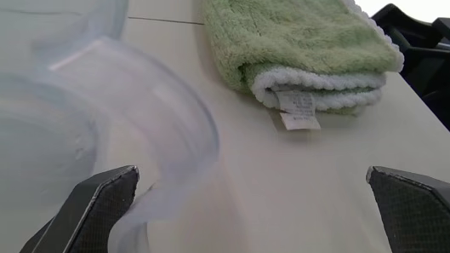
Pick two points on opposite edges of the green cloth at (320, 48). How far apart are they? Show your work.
Actual span ≈ 13.8 cm
Edge pixels: (203, 24), (402, 65)
Span in pixels = √((402 - 203)² + (65 - 24)²) = 203 px
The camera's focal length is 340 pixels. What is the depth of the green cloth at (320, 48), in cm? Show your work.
Distance = focal length · actual span / span in pixels = 340 · 13.8 / 203 = 23.1 cm
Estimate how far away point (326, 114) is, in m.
0.24
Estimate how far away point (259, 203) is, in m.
0.17
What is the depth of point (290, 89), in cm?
22.0
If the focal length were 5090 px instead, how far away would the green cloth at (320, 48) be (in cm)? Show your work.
Distance = focal length · actual span / span in pixels = 5090 · 13.8 / 203 = 346.0 cm
